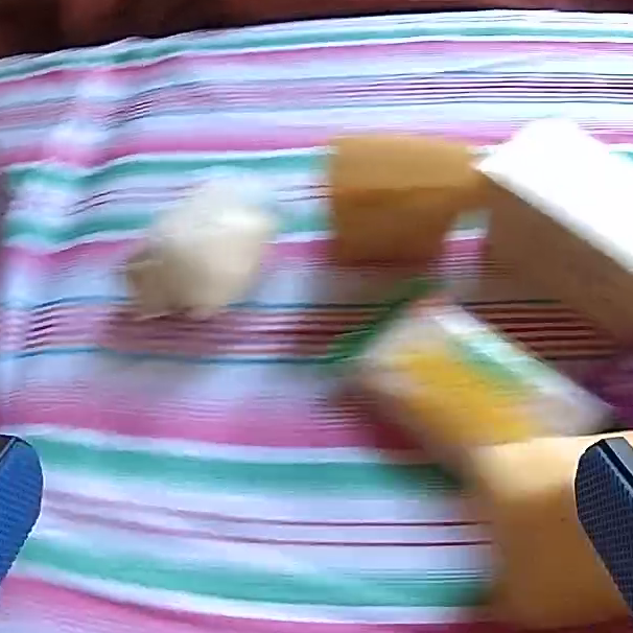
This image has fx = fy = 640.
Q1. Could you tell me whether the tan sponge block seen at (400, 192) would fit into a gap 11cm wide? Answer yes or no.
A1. yes

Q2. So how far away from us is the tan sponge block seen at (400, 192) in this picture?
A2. 0.267m

